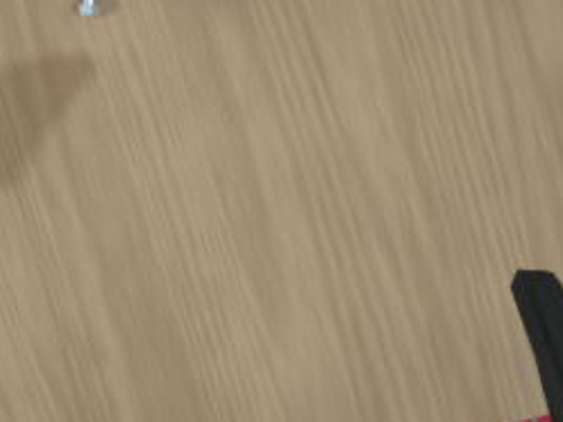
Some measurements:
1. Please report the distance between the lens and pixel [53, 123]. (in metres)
0.230 meters
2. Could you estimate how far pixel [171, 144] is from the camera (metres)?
0.232 meters
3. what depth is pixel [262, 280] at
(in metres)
0.243 meters
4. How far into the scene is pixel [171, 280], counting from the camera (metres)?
0.242 meters
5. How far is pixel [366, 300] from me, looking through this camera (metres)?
0.245 meters
